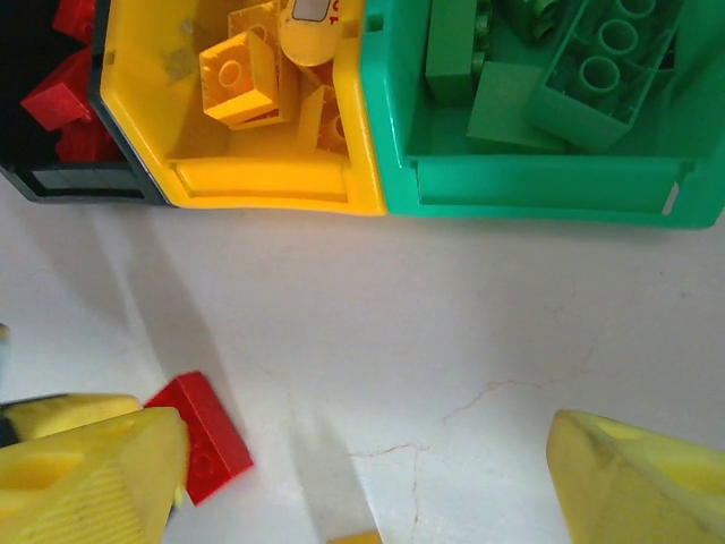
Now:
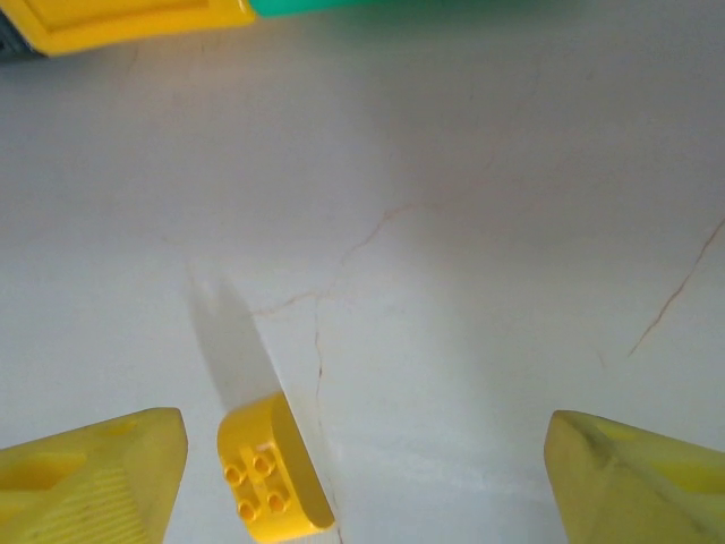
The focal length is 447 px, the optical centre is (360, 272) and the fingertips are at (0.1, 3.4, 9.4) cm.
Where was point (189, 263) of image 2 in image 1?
[293, 400]
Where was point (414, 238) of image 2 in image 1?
[514, 410]
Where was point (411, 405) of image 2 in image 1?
out of view
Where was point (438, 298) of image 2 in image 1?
[535, 467]
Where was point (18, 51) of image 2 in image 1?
[155, 201]
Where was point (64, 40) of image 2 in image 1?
[201, 202]
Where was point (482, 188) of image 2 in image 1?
[580, 376]
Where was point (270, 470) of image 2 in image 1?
out of view
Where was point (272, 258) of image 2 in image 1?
[375, 408]
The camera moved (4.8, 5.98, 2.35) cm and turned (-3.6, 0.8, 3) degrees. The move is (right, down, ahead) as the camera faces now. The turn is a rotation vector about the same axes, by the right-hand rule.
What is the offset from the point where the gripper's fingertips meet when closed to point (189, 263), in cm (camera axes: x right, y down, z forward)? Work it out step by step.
In image 1: (293, 400)
Lens distortion: small
With the camera's turn undone = (293, 400) rotated by (3.6, -0.8, -3) degrees = (294, 374)
Shift in y = 374 - 263 = 111 px
Pixels from centre = 374 - 272 = 102 px
Depth = (focal length · move down - pixels from centre · move ahead) / shift = (447 · 5.98 - 102 · 2.35) / 111 = (2673.06 - 239.7) / 111 = 2433.36 / 111 = 21.9 cm
Right of the camera = (x - centre x) · depth / focal length = (189 - 360) · 21.9 / 447 = -8.4 cm
Down from the camera = (y - centre y) · depth / focal length = (263 - 272) · 21.9 / 447 = -0.4 cm
From the fingertips = (right, down, depth) - fingertips = (-8.4, -0.4, 21.9) - (0.1, 3.4, 9.4) = (-8.5, -3.8, 12.5) cm
Between the fingers? no
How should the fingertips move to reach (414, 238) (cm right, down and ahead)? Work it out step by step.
In image 1: (514, 410)
Lens distortion: small
With the camera's turn undone = (514, 410) rotated by (3.6, -0.8, -3) degrees = (511, 371)
Shift in y = 371 - 238 = 133 px
Pixels from centre = 371 - 272 = 99 px
Depth = (focal length · move down - pixels from centre · move ahead) / shift = (447 · 5.98 - 99 · 2.35) / 133 = (2673.06 - 232.65) / 133 = 2440.41 / 133 = 18.3 cm
Right of the camera = (x - centre x) · depth / focal length = (414 - 360) · 18.3 / 447 = 2.2 cm
Down from the camera = (y - centre y) · depth / focal length = (238 - 272) · 18.3 / 447 = -1.4 cm
From the fingertips = (right, down, depth) - fingertips = (2.2, -1.4, 18.3) - (0.1, 3.4, 9.4) = (2.1, -4.8, 8.9) cm
Between the fingers? no
